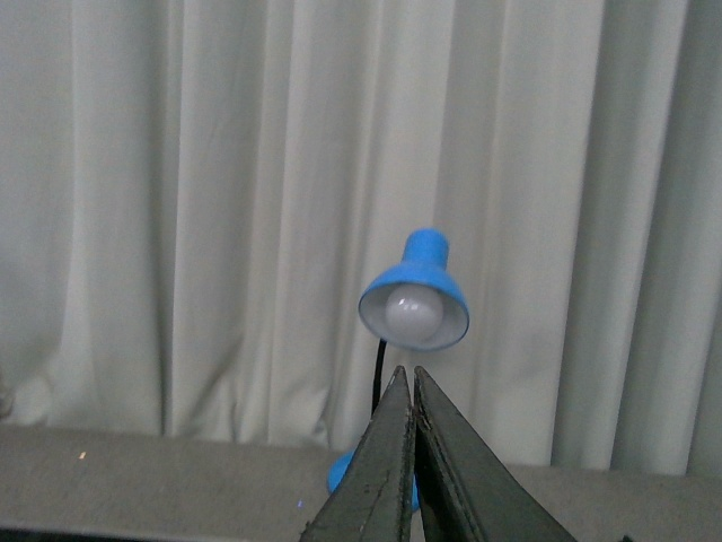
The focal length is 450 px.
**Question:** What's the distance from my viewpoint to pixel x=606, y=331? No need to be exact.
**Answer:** 65 cm

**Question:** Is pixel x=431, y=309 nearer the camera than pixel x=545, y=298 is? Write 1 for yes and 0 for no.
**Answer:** 1

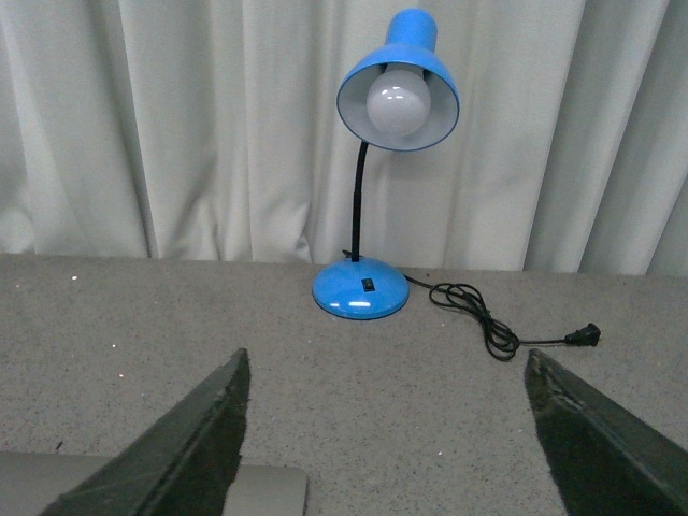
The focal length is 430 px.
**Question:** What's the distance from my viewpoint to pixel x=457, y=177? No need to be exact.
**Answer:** 63 cm

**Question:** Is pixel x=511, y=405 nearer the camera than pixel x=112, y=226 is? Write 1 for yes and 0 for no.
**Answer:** 1

